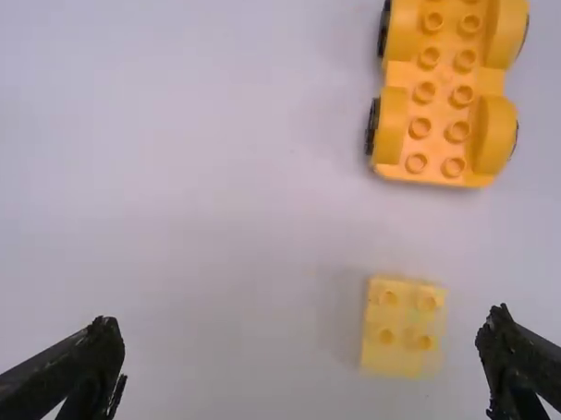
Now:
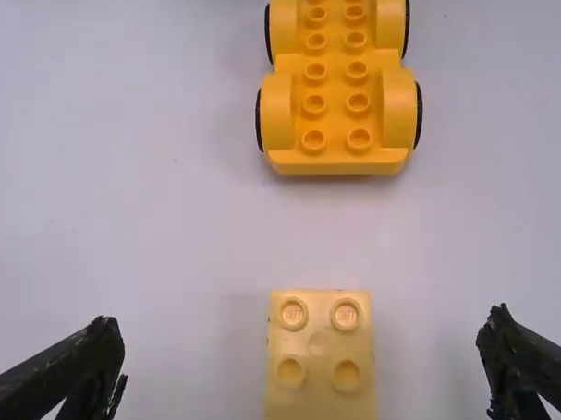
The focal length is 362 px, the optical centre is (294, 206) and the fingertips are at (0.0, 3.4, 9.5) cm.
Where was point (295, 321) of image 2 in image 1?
[390, 306]
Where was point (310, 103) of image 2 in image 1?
[418, 126]
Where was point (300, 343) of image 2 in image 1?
[394, 322]
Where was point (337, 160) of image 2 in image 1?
[433, 180]
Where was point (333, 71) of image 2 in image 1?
[442, 92]
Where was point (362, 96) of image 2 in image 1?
[465, 124]
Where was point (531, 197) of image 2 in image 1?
out of view
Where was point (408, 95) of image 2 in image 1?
[507, 134]
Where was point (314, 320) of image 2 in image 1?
[404, 307]
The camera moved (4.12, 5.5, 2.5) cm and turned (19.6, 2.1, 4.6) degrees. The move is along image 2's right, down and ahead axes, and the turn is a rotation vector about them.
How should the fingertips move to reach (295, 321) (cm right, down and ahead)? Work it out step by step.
In image 1: (390, 306)
Lens distortion: small
Corrected for the turn = (390, 306) rotated by (-19.6, -2.1, -4.6) degrees = (405, 448)
Parallax in y = 448 − 321 = 127 px
Pixels from centre = 448 − 206 = 242 px
Depth = (focal length × move down − pixels from centre × move ahead) ÷ parallax = (362 × 5.5 − 242 × 2.5) ÷ 127 = (1991 − 605) ÷ 127 = 1386 ÷ 127 = 10.9 cm
Right of the camera = (x − centre x) × depth ÷ focal length = (295 − 294) × 10.9 ÷ 362 = 0.0 cm
Down from the camera = (y − centre y) × depth ÷ focal length = (321 − 206) × 10.9 ÷ 362 = 3.5 cm
Offset = (right, down, depth) − fingertips = (0.0, 3.5, 10.9) − (0.0, 3.4, 9.5) = (0.0, 0.1, 1.4) cm
Is that point where the fingertips would close? maybe
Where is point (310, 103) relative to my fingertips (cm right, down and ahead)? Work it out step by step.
In image 1: (418, 126)
Lens distortion: small
Corrected for the turn = (418, 126) rotated by (-19.6, -2.1, -4.6) degrees = (399, 243)
Parallax in y = 243 − 103 = 140 px
Pixels from centre = 243 − 206 = 37 px
Depth = (focal length × move down − pixels from centre × move ahead) ÷ parallax = (362 × 5.5 − 37 × 2.5) ÷ 140 = (1991 − 92.5) ÷ 140 = 1898.5 ÷ 140 = 13.6 cm
Right of the camera = (x − centre x) × depth ÷ focal length = (310 − 294) × 13.6 ÷ 362 = 0.6 cm
Down from the camera = (y − centre y) × depth ÷ focal length = (103 − 206) × 13.6 ÷ 362 = -3.9 cm
Offset = (right, down, depth) − fingertips = (0.6, -3.9, 13.6) − (0.0, 3.4, 9.5) = (0.6, -7.3, 4.1) cm
Is that point where the fingertips would close? no
